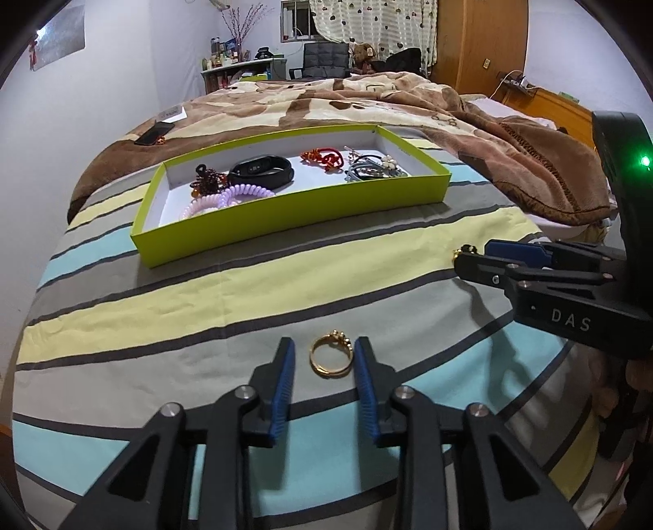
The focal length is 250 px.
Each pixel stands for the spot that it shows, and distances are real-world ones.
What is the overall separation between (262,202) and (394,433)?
5.98 inches

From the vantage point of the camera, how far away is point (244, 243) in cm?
17.7

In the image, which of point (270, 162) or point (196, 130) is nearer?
point (270, 162)

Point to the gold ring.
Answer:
(332, 359)

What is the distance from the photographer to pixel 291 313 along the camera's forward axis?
140 mm

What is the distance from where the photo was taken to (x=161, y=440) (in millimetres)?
50

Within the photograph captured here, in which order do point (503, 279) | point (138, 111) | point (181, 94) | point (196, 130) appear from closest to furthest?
point (503, 279) < point (196, 130) < point (138, 111) < point (181, 94)

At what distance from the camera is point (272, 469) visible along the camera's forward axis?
0.283ft

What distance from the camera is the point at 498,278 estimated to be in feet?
0.393

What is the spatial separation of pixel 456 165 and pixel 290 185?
0.752ft

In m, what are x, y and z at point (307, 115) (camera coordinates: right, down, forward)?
(-0.048, -0.495, 0.639)

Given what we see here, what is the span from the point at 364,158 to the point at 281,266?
0.168 m

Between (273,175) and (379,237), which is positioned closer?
(379,237)

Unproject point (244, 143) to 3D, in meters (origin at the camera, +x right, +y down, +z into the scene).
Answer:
(-0.092, -0.159, 0.253)

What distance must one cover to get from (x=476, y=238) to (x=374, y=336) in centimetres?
13.4

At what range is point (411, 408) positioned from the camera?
0.067 meters

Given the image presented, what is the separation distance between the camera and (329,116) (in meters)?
0.630

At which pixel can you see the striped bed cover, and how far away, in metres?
(163, 310), 0.139 metres

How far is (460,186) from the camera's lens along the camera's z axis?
243 millimetres
